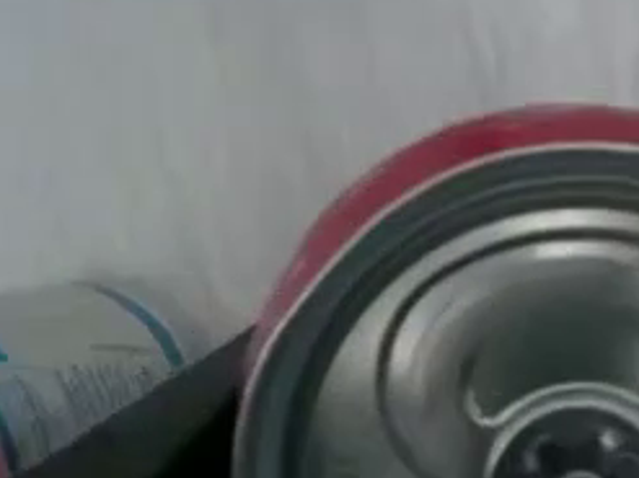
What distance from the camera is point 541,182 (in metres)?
0.068

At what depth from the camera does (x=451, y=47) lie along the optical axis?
18.8 centimetres

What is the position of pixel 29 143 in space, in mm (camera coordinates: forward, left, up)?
(215, 67, 23)

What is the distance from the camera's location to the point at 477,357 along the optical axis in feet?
0.236

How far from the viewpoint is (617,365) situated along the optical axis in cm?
6.9

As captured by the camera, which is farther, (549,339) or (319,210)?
(319,210)

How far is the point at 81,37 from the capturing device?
0.211 meters

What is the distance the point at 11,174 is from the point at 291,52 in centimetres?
7.3

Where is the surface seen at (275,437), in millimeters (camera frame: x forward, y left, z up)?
(74, 3, -17)

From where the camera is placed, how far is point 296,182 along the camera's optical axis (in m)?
0.198

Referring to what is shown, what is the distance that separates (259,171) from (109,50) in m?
0.046

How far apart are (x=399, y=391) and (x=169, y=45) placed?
150 mm

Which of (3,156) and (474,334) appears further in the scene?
(3,156)

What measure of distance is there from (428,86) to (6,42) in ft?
0.335

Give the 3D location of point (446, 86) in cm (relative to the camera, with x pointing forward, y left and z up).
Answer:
(18.8, -2.9, 3.5)

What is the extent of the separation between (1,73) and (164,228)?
5.5 cm

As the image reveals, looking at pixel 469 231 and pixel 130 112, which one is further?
pixel 130 112

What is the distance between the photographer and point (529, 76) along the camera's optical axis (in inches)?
7.22

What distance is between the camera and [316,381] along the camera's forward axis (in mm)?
74

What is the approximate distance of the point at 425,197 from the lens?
70mm

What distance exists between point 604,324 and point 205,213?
0.144 metres
